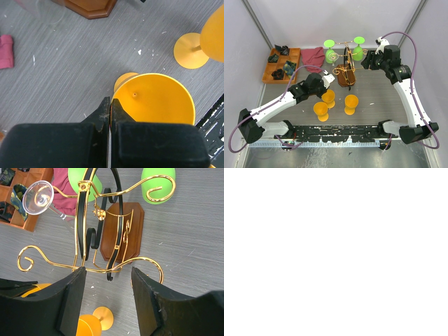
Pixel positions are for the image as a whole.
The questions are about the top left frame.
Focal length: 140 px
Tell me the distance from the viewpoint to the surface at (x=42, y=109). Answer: 31.8 centimetres.
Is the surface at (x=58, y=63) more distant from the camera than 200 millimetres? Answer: Yes.
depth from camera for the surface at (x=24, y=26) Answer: 31.2 centimetres.
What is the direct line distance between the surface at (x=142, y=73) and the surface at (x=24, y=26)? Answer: 28.9 centimetres.
